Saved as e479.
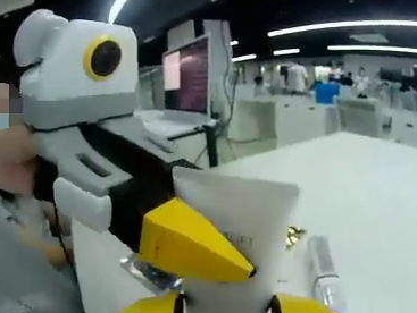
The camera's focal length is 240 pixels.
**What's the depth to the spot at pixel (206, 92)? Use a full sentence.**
The spot at pixel (206, 92) has a depth from the camera of 63.4cm.

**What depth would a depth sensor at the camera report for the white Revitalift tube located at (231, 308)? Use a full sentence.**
The depth at the white Revitalift tube located at (231, 308) is 9.1cm.

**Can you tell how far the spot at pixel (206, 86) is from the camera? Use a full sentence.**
From the viewpoint of this photo, the spot at pixel (206, 86) is 63.0cm away.

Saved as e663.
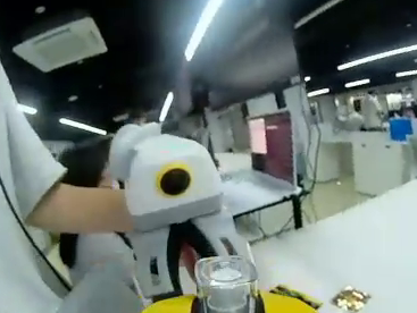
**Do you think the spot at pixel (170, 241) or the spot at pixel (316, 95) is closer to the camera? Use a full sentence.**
Between the spot at pixel (170, 241) and the spot at pixel (316, 95), the one closer to the camera is the spot at pixel (170, 241).

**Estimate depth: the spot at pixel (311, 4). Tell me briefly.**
The depth of the spot at pixel (311, 4) is 261.4cm.

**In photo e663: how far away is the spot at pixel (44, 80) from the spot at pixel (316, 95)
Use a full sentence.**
The distance of the spot at pixel (316, 95) from the spot at pixel (44, 80) is about 513.7cm.

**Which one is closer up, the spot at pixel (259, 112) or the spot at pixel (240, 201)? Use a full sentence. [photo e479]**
Comparing how far the spot at pixel (259, 112) and the spot at pixel (240, 201) are from the camera, the nearer is the spot at pixel (240, 201).

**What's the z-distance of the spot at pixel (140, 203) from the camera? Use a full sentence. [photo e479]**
The estimated depth of the spot at pixel (140, 203) from the camera is 9.8cm.

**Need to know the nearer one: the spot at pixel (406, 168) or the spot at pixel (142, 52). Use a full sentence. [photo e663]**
When the spot at pixel (406, 168) and the spot at pixel (142, 52) are compared by distance to the camera, the closer is the spot at pixel (406, 168).

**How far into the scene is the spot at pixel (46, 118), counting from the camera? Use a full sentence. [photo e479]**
The spot at pixel (46, 118) appears at a camera distance of 11.2cm.

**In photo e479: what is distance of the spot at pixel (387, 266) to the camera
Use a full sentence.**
The range from the camera to the spot at pixel (387, 266) is 23.6cm.

